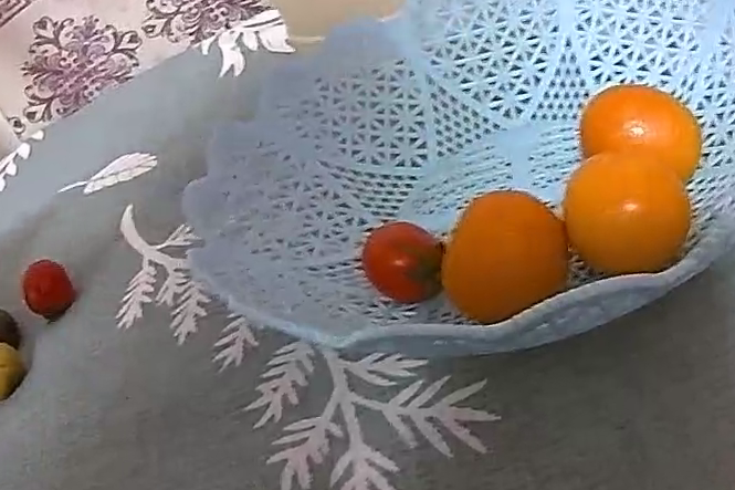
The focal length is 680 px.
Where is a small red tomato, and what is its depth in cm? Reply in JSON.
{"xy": [401, 259], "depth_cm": 21.3}
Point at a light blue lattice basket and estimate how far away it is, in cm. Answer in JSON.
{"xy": [438, 104], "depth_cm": 28.4}
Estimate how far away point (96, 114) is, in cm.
54.7
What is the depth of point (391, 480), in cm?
18.1
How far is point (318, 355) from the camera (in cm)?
22.9
